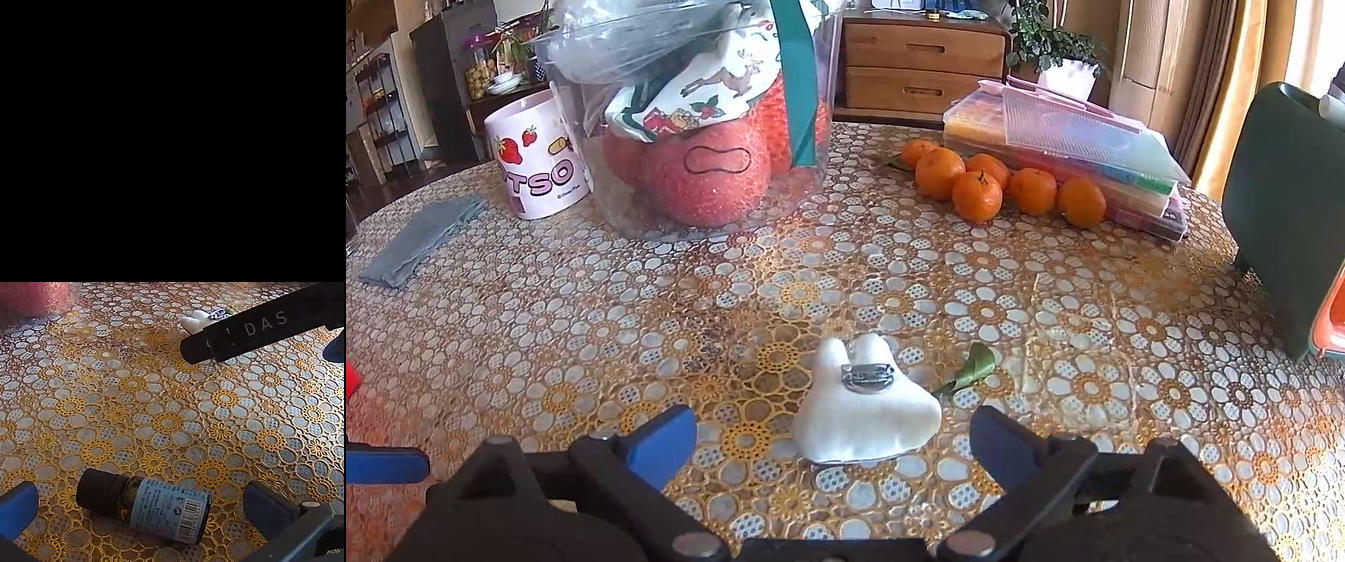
(1) If you measured straight from the surface at (99, 541) to the small dark bottle near (145, 508) with a ruler, what would you get (mm)?
Solution: 32 mm or so.
(2) For this photo, is the surface at (271, 505) or the small dark bottle near (145, 508) closer to the camera?
Solution: That's the surface at (271, 505).
(3) Camera distance of the surface at (141, 361) (mm)?
Solution: The camera is 250 mm from the surface at (141, 361).
(4) Tell me by how much the surface at (113, 451) is farther from the camera than the surface at (99, 541). (in mm)
Solution: That's about 41 mm.
(5) Please report the distance between the lens and the surface at (221, 426). (in mm)
Solution: It's about 203 mm away.
